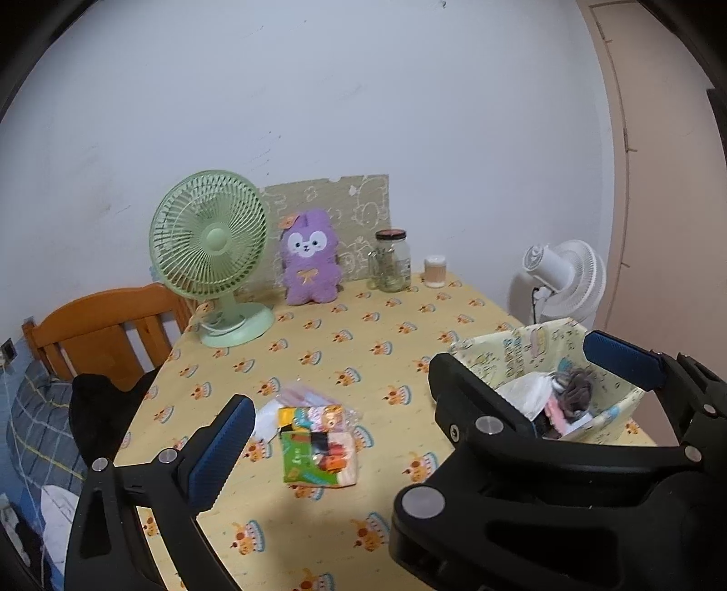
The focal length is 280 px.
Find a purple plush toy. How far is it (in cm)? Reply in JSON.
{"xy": [309, 241], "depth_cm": 61.4}
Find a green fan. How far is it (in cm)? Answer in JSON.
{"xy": [208, 232], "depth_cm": 37.0}
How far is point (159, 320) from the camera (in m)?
0.66
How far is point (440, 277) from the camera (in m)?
0.68
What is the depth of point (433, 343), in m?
0.47
